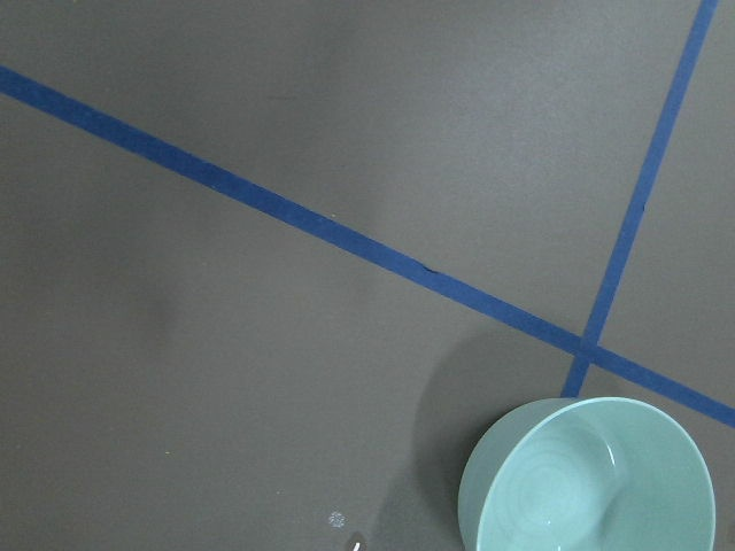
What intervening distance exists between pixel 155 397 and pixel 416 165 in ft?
0.52

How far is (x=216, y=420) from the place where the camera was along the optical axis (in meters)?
0.23

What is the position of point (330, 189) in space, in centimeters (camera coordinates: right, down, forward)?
(-1.7, -4.1, 24.5)

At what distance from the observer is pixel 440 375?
258 millimetres

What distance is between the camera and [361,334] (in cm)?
24.9

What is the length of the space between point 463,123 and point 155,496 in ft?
0.72

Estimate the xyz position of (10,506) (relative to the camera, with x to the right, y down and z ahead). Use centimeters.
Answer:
(-14.6, 9.4, 21.7)

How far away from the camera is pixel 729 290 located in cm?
29.8

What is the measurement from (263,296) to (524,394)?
139mm

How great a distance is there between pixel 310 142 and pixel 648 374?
8.43 inches

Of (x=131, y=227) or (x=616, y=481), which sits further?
(x=616, y=481)

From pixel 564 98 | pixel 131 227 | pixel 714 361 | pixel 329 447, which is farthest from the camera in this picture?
pixel 714 361

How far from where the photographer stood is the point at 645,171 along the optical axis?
284 millimetres

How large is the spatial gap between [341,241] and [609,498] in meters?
0.19

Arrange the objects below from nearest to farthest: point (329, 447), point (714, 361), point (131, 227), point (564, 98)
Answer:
point (131, 227)
point (329, 447)
point (564, 98)
point (714, 361)

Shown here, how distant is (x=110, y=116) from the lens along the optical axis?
0.736 feet

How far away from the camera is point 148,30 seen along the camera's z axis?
227mm

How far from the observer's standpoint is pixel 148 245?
228mm

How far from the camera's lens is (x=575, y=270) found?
275 mm

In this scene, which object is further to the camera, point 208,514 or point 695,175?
point 695,175

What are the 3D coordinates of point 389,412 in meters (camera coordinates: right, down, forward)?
(0.011, 0.064, 0.253)

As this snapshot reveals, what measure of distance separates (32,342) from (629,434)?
0.27 m

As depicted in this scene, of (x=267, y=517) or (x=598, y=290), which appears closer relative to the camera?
(x=267, y=517)
